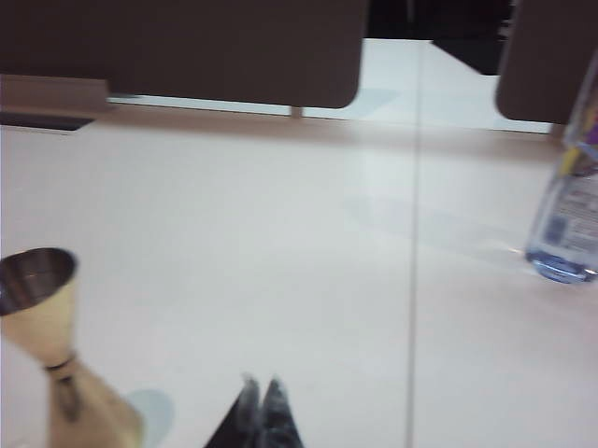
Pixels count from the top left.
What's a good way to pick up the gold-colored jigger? Close the gripper gently around its narrow waist and lift it straight up.
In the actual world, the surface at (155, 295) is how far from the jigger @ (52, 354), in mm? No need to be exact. 158 mm
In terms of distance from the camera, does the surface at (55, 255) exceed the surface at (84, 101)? No
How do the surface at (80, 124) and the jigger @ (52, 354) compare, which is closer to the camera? The jigger @ (52, 354)
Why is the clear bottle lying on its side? The clear bottle isn't lying on its side; it's standing upright.
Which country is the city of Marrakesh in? Morocco
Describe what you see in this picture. A gold-colored jigger and a clear bottle with a label are on a white table, with dark panels behind them and the dark tips of a gripper at the bottom edge.
